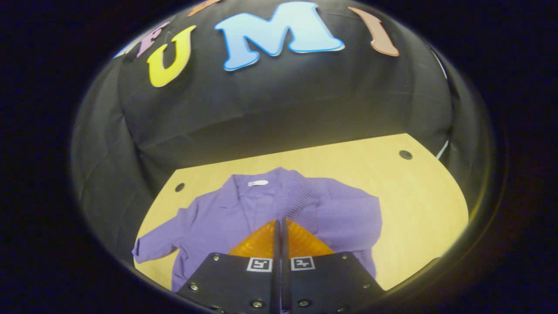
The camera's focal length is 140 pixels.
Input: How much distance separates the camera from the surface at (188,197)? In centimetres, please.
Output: 39.1 centimetres
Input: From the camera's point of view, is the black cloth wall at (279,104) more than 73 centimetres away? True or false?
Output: false
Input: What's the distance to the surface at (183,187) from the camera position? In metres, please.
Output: 0.446 metres
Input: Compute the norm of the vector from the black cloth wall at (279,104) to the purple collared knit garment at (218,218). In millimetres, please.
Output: 404 millimetres
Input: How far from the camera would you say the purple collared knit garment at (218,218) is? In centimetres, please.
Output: 29.8 centimetres
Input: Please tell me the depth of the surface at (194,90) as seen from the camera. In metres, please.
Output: 0.364 metres
